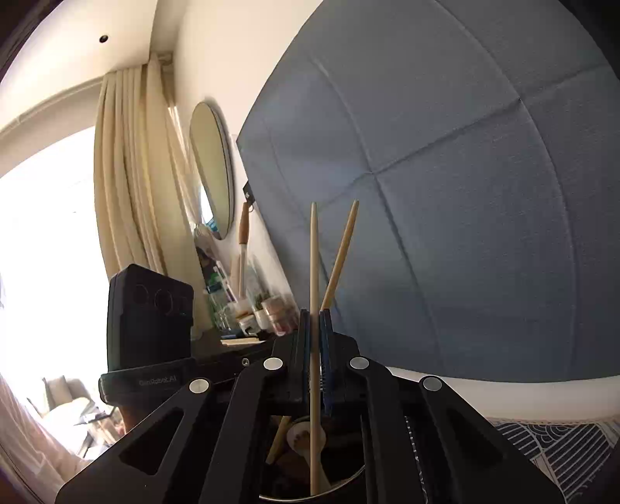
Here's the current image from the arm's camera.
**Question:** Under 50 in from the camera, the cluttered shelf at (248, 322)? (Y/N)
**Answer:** Y.

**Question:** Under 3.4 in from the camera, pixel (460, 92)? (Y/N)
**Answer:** N.

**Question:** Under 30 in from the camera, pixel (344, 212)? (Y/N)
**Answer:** Y.

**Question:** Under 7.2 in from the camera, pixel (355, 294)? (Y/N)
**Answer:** N.

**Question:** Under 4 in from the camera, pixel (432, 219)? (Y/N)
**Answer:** N.

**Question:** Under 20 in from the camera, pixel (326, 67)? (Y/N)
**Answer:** Y.

